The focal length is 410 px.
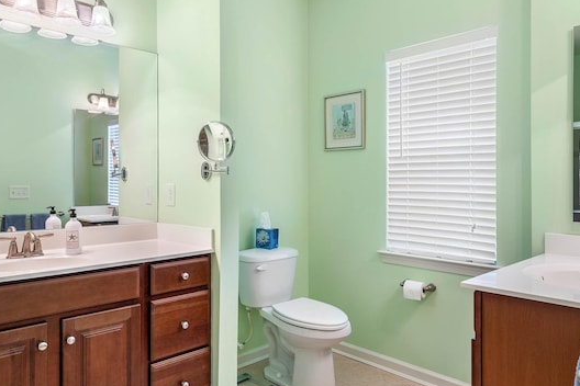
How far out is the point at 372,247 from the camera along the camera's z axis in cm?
278

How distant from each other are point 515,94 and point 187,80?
1723mm

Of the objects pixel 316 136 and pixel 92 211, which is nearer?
pixel 92 211

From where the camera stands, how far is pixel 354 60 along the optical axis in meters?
2.85

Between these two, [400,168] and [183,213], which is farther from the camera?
[400,168]

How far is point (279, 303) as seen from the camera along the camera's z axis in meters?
2.58

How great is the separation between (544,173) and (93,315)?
6.85ft

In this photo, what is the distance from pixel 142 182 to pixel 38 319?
41.5 inches

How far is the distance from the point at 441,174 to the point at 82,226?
2044 millimetres

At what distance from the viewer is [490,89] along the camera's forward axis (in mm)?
2273

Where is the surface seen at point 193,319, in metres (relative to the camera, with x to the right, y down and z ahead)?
(-0.47, 0.62, 1.98)

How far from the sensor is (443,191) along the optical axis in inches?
96.9

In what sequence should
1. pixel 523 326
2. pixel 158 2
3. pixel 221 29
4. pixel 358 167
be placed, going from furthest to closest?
pixel 358 167
pixel 158 2
pixel 221 29
pixel 523 326

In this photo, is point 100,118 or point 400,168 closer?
point 100,118

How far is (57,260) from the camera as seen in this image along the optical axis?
5.96 feet

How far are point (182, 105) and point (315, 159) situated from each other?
1.20m

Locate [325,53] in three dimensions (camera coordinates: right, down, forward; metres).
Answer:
(0.26, -1.03, 3.04)

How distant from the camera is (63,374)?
1550 millimetres

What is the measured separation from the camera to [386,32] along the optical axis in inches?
105

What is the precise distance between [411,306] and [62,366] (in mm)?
1919

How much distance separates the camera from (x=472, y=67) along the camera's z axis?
2.34 meters

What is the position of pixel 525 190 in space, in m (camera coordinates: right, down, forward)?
(1.20, -0.01, 2.15)

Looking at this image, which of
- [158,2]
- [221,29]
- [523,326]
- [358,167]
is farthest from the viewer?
[358,167]
